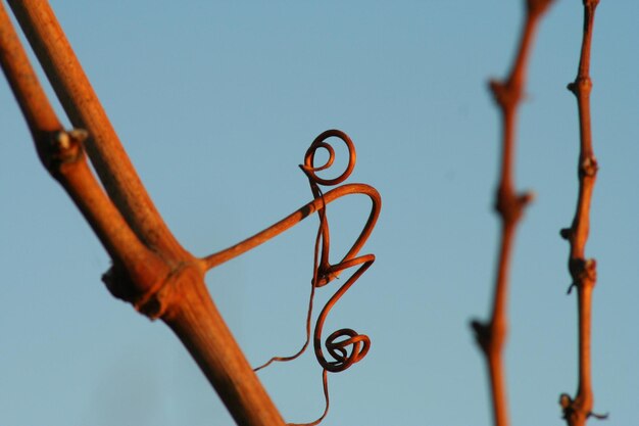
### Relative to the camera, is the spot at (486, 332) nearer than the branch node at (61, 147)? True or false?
True.

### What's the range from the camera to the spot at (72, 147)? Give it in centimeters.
41.3 cm.

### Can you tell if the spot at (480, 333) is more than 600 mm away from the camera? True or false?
False.

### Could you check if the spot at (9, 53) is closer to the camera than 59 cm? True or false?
True.

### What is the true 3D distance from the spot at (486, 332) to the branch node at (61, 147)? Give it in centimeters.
15.8 cm.

